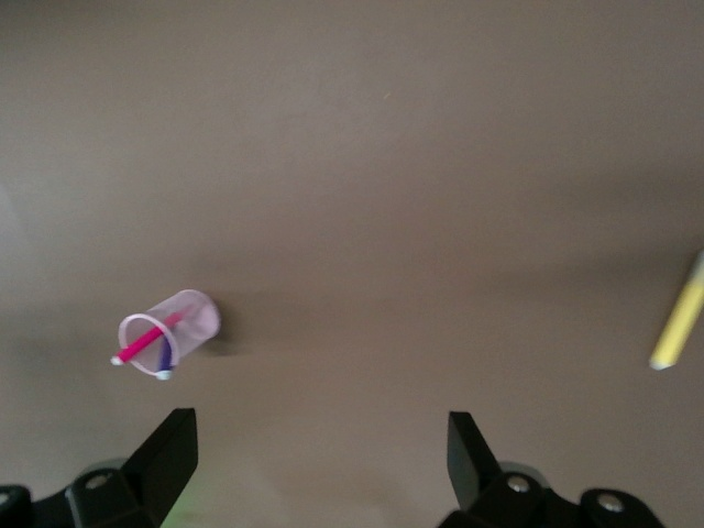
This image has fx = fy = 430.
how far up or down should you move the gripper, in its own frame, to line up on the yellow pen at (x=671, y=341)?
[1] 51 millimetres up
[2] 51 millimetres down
2
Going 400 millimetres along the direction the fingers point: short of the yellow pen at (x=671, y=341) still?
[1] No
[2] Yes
1
